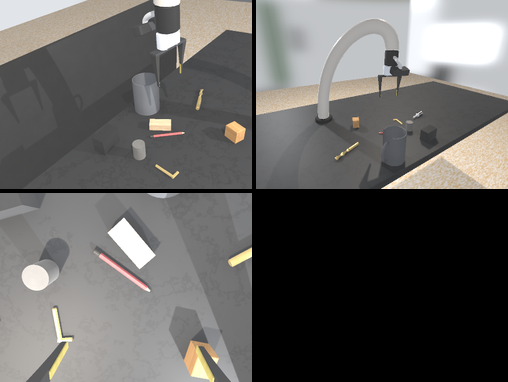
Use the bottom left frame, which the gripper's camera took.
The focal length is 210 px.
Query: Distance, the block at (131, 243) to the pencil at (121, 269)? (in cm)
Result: 4.4 cm.
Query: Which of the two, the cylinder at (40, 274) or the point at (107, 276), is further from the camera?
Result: The point at (107, 276).
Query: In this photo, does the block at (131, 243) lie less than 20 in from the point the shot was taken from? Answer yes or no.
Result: Yes.
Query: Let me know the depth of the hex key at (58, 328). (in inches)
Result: 12.9 in.
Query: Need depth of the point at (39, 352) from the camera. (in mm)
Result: 347 mm.
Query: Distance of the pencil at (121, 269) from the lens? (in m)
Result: 0.301 m.
